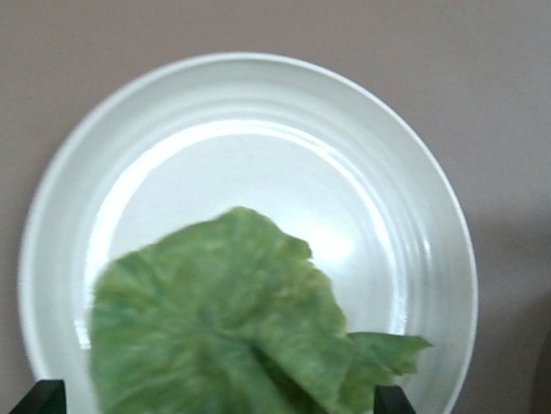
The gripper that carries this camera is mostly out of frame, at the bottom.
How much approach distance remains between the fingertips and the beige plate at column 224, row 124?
Roughly 8.9 cm ahead of the tips.
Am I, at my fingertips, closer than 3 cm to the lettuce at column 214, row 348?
No.
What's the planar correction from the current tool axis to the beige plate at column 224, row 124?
The gripper should go 0.3 cm to the left and 9.6 cm up.
